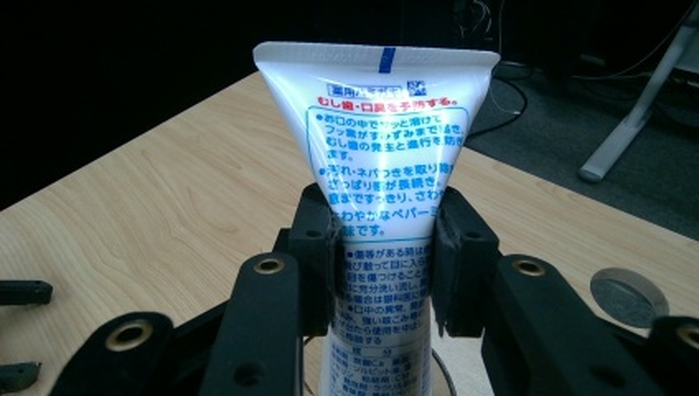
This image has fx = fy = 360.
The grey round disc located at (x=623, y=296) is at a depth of 280 mm.
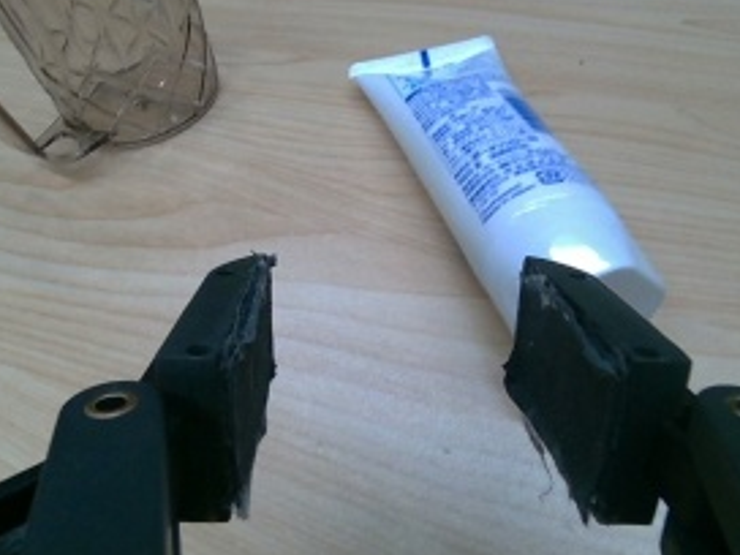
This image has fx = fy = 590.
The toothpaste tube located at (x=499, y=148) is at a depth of 169 mm.
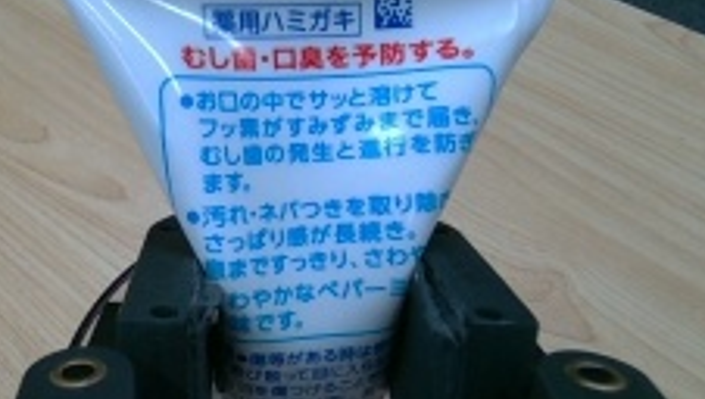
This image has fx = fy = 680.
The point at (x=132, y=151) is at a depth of 271 mm.
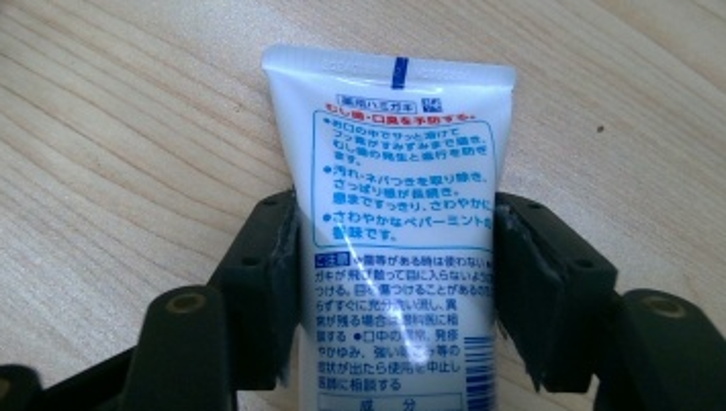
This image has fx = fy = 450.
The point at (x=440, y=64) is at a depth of 93 mm.
